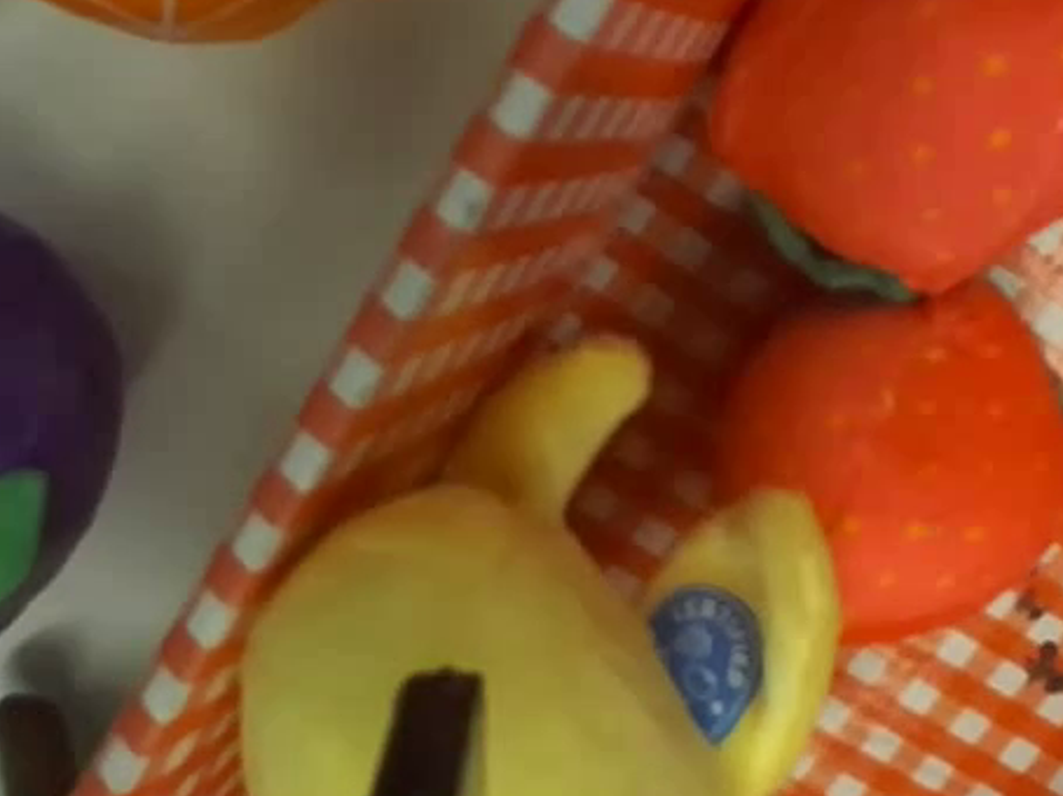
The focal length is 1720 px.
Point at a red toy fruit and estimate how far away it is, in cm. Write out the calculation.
Position in the image: (895, 410)
Edges: (812, 310), (996, 595)
Apparent size = sqrt((996 - 812)^2 + (595 - 310)^2) = 339 px
Real size: about 4.6 cm
Depth = focal length * real size / apparent size = 1720 * 4.6 / 339 = 23.3 cm
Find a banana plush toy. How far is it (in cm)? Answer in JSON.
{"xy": [635, 757], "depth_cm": 18.6}
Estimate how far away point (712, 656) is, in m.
0.226
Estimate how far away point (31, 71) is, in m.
0.258
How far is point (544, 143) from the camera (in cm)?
17.0
